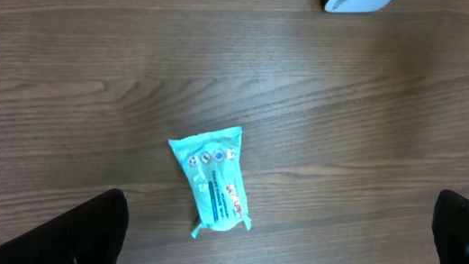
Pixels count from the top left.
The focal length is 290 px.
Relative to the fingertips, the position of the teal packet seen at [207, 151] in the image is higher.
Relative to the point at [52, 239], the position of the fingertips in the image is higher.
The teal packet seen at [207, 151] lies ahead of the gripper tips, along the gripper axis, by 0.217m.
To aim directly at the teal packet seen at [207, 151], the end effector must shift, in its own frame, down.
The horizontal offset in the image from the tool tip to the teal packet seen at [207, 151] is 0.082m left.
